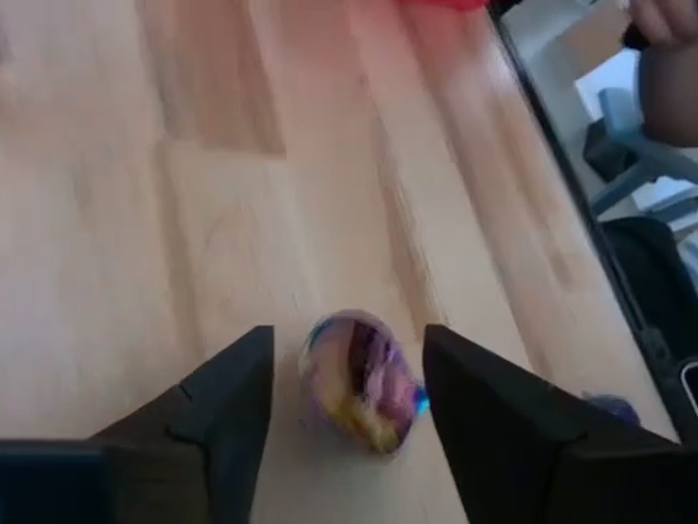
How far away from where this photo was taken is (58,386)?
0.257ft

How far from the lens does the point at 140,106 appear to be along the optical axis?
10.9 cm

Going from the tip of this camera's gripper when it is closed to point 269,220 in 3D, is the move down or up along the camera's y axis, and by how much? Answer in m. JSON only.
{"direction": "up", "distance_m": 0.031}

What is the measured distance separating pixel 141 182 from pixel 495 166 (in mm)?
151

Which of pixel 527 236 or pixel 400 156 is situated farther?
pixel 527 236

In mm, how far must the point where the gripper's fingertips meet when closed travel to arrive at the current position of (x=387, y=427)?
18

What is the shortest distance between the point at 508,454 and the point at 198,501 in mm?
46

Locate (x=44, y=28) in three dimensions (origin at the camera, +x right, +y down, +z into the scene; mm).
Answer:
(-69, -53, 101)

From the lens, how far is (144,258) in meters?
0.097

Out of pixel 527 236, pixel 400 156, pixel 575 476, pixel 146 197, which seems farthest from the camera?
pixel 527 236

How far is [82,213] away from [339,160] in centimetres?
7.7

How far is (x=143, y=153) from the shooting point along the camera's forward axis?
4.15 inches

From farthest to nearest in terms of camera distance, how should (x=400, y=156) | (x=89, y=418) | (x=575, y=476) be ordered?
(x=400, y=156) → (x=89, y=418) → (x=575, y=476)

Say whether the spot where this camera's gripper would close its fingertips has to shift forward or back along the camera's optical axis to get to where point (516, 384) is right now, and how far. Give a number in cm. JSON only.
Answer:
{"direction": "back", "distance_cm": 3.3}

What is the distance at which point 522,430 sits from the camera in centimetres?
6.9

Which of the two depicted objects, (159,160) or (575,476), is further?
(159,160)

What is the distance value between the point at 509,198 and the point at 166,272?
0.495ft

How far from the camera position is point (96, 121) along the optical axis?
10.1cm

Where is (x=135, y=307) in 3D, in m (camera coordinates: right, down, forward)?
(-0.043, 0.009, 0.092)

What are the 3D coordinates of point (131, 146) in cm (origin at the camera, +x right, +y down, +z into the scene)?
(-5.0, -2.7, 10.4)

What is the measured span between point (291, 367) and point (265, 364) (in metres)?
0.020

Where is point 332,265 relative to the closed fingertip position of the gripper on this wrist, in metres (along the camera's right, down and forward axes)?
(-0.006, -0.019, 0.019)

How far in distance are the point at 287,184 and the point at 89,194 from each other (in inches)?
2.02

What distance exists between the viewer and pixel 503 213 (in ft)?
0.640

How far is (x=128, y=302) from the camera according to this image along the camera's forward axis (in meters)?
0.091

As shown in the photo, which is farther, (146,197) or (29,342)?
(146,197)

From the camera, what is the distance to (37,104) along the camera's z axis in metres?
0.094
